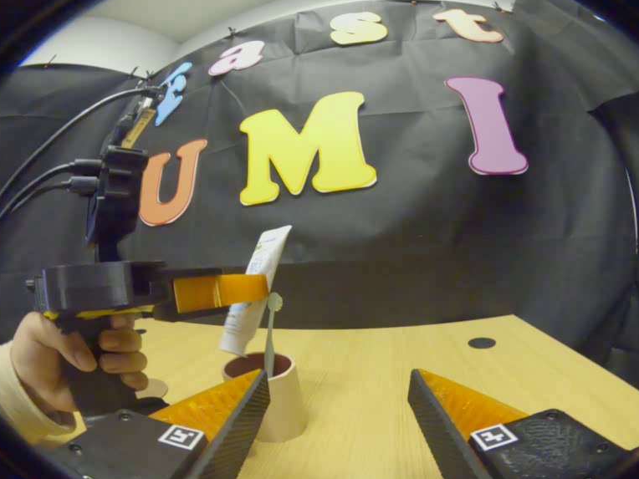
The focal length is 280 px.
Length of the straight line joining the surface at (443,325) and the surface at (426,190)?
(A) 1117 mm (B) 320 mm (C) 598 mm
(B)
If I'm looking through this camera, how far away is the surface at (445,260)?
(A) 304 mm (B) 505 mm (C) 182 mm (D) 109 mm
(B)
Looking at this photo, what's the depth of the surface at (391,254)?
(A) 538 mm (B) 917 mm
(A)
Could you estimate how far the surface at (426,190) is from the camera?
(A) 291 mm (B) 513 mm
(B)
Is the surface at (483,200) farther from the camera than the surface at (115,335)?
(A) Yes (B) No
(A)
